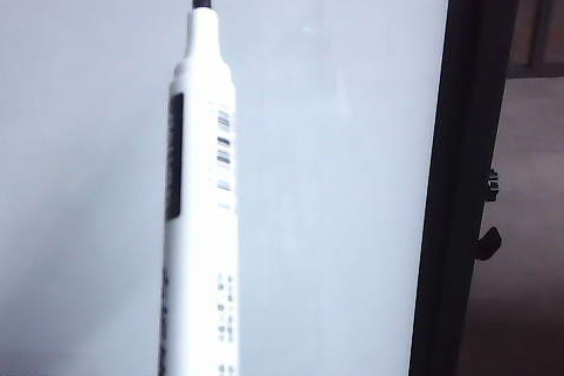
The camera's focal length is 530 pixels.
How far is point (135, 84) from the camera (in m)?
0.375
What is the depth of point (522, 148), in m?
2.285
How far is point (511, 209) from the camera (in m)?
1.915
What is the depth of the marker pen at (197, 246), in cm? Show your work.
Actual size: about 1.5 cm
Endpoints: (165, 245), (239, 248)
Apparent size = sqrt((239 - 165)^2 + (248 - 245)^2) = 74 px
Depth = focal length * actual size / apparent size = 530 * 1.5 / 74 = 10.7 cm
